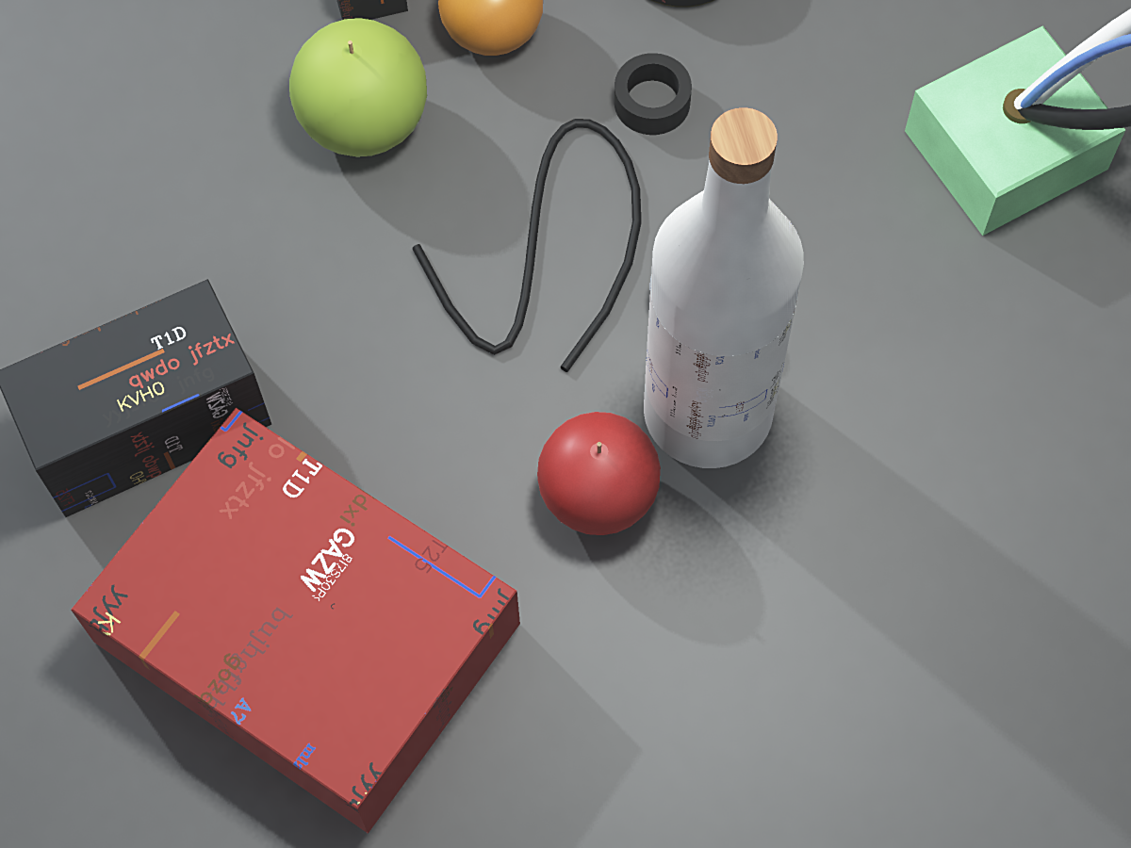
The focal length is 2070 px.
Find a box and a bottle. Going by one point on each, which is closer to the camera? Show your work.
Box: at (130, 397), depth ≈ 113.9 cm
Bottle: at (722, 303), depth ≈ 101.8 cm
Compare the depths: 101.8 < 113.9
Closer to the camera: bottle
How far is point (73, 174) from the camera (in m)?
1.280
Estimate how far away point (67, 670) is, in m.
1.152
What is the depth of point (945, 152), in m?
1.245
